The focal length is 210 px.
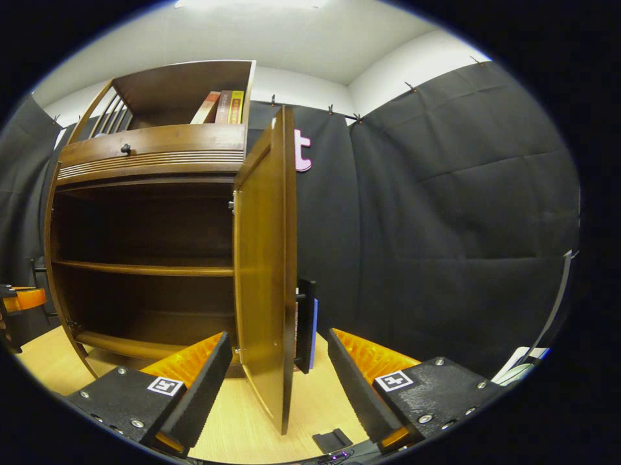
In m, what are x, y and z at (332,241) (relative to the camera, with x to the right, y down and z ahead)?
(0.118, 0.053, 1.111)

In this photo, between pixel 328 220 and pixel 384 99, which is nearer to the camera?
pixel 328 220

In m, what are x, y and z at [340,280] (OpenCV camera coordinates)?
(0.172, 0.296, 1.105)

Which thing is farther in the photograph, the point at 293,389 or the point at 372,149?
the point at 372,149

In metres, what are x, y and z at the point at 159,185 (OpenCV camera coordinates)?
(-0.354, -0.135, 0.387)

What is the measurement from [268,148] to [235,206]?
0.790 ft

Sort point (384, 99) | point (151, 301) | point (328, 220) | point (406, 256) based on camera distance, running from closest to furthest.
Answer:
point (151, 301)
point (406, 256)
point (328, 220)
point (384, 99)

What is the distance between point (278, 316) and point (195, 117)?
29.74 inches

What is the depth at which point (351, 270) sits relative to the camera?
3.695 feet

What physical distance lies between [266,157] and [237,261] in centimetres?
27.1

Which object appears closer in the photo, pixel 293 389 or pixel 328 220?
pixel 293 389

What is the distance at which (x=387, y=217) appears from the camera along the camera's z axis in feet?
3.35

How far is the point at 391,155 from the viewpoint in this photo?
98.5 cm

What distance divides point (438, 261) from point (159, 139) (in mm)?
1032

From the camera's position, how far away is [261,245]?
22.7 centimetres

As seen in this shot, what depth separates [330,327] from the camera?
3.496 feet

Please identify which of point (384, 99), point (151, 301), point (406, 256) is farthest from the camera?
point (384, 99)

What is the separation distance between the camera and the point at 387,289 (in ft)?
3.14

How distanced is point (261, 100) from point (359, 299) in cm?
156.5

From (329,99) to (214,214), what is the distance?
82.84 inches

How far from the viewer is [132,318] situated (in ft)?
1.74

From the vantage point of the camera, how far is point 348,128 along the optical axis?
129.4cm

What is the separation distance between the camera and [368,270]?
110.4 centimetres
